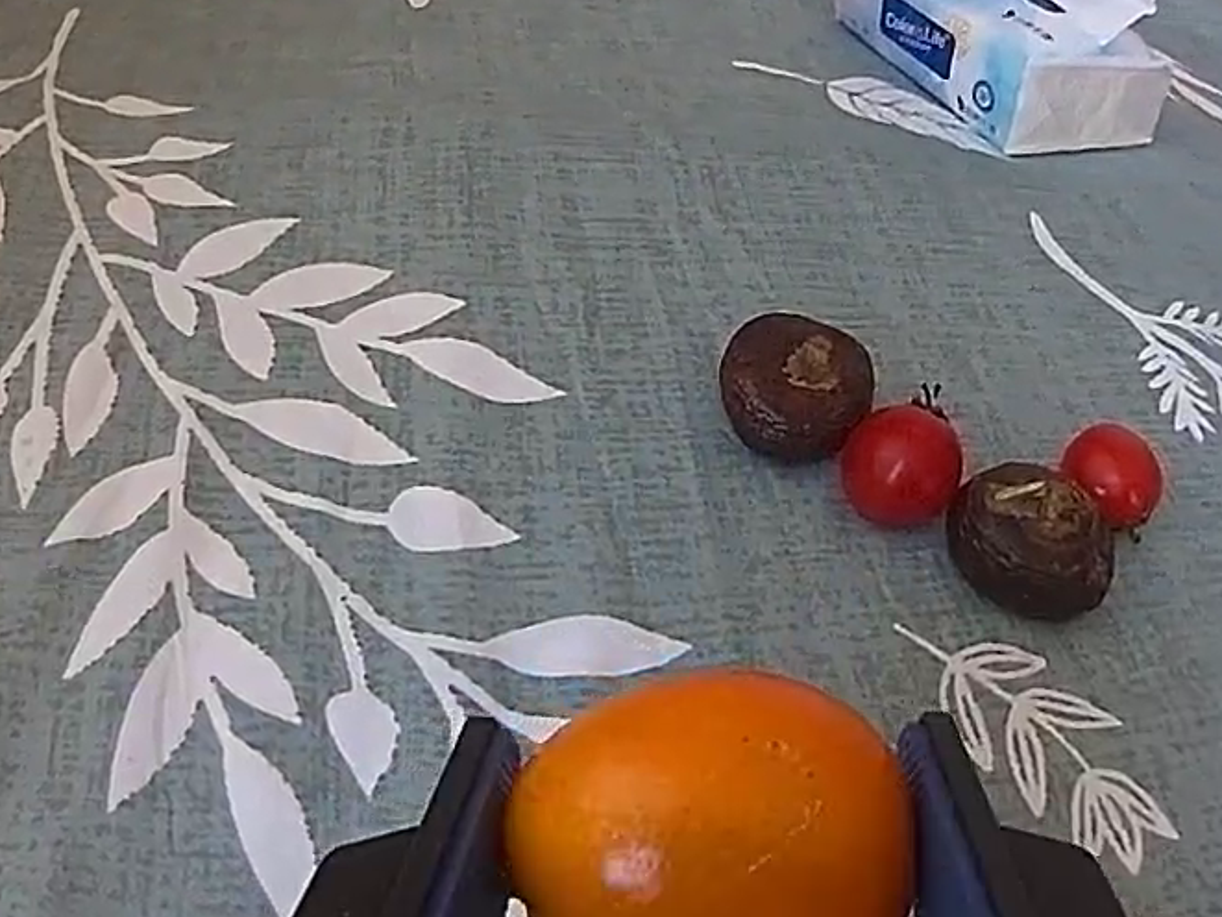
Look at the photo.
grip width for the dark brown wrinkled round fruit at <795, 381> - 3.6 centimetres
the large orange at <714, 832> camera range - 9.7 centimetres
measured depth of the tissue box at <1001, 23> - 40.0 centimetres
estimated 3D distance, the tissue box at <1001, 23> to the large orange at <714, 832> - 37.8 centimetres
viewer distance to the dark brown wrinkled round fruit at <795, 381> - 27.1 centimetres
